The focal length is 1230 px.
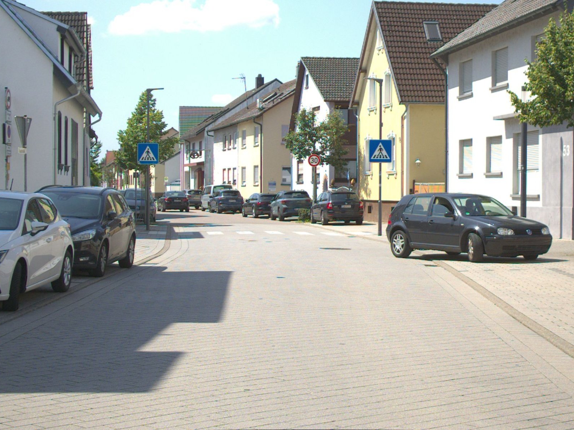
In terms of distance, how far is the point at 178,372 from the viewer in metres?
10.2

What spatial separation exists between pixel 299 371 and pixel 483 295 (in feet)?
28.2

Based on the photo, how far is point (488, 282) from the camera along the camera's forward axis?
20112 mm

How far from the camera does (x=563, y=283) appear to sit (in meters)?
19.6

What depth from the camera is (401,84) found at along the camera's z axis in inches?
2125

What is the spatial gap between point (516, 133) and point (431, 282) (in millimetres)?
21279

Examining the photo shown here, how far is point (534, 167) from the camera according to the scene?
35.3 metres

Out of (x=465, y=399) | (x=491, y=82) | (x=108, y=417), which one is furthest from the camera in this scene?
(x=491, y=82)

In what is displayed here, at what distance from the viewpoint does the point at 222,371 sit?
1018cm

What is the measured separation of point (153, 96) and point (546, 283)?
114 ft

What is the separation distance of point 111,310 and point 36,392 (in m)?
6.28

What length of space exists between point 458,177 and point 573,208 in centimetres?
1242

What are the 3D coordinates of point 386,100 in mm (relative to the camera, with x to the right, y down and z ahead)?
(4585, -5236, 56279)

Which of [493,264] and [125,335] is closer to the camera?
[125,335]

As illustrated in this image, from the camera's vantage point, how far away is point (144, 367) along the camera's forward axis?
1056 centimetres

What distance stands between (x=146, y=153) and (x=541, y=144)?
14.0m

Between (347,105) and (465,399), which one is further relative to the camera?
(347,105)

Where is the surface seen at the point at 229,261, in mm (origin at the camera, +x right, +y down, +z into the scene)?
(-1178, 949, 25278)

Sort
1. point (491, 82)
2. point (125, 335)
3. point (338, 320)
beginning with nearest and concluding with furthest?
point (125, 335) < point (338, 320) < point (491, 82)

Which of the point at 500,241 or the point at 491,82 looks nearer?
the point at 500,241

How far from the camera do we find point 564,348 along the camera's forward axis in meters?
12.4

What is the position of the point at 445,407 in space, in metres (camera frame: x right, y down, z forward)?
(1.12, 1.36, 8.74)

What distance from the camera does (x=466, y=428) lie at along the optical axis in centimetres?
797
